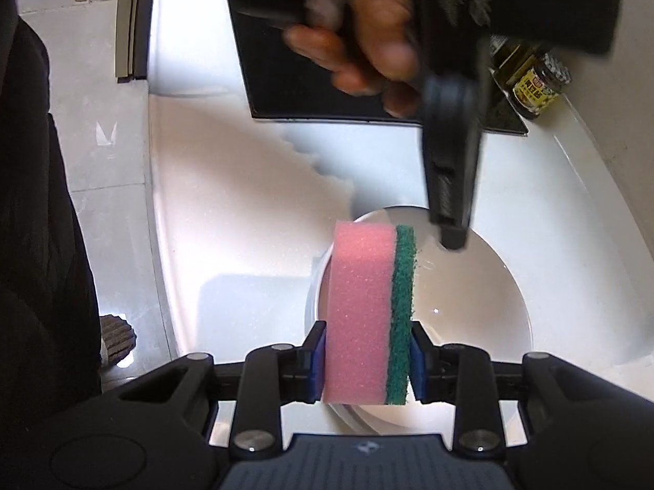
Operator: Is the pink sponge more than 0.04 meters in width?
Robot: nope
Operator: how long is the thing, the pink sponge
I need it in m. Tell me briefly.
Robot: Maybe 0.063 meters.
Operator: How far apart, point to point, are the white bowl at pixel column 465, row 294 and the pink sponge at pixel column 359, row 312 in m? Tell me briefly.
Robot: Best guess: 0.169 meters.
